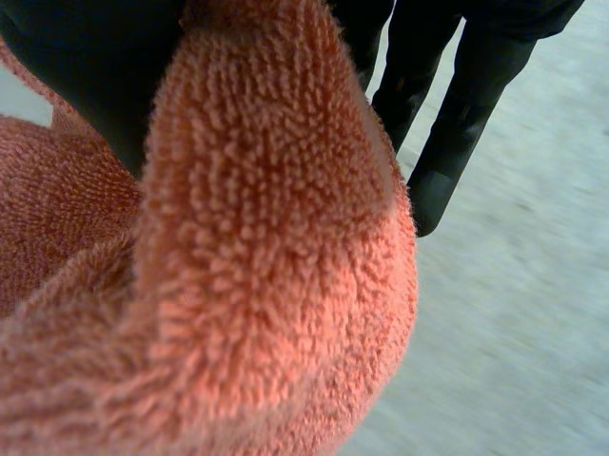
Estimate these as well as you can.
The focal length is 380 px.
Q: Give the depth of the spot at pixel x=477, y=234 relative to the camera.
A: It's roughly 53.9 cm from the lens.
Q: need distance the spot at pixel x=477, y=234 to the spot at pixel x=496, y=321
A: 12.5 cm
Q: Are the camera and the spot at pixel x=527, y=171 separated by more than 120 cm?
A: No.
Q: The spot at pixel x=469, y=203 and the spot at pixel x=599, y=152: distance?
A: About 21.9 cm, straight-line.
Q: Could you estimate how far the spot at pixel x=599, y=152 is from the camera?
A: It's roughly 56.1 cm from the lens.
Q: I'd like the distance from the camera to the spot at pixel x=469, y=203.
A: Looks like 54.6 cm.
Q: For this image, determine the depth of the spot at pixel x=524, y=281.
A: Around 53.1 cm.
Q: does the camera sit more than 30 cm from the spot at pixel x=410, y=171
A: Yes.
